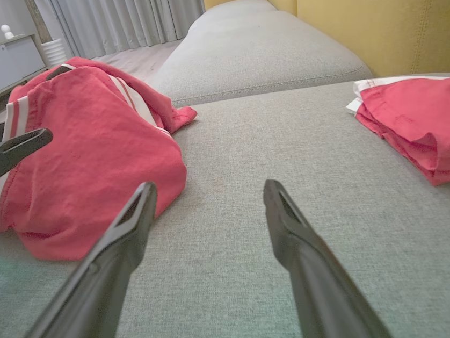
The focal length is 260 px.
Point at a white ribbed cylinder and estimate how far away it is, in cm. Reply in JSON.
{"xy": [53, 49], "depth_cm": 293.3}
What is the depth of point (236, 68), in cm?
61.4
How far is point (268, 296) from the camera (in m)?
0.15
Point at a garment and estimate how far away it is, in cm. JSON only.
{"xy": [56, 199], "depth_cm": 18.6}
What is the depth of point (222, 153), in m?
0.27
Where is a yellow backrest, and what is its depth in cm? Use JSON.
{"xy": [428, 13], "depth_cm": 43.6}
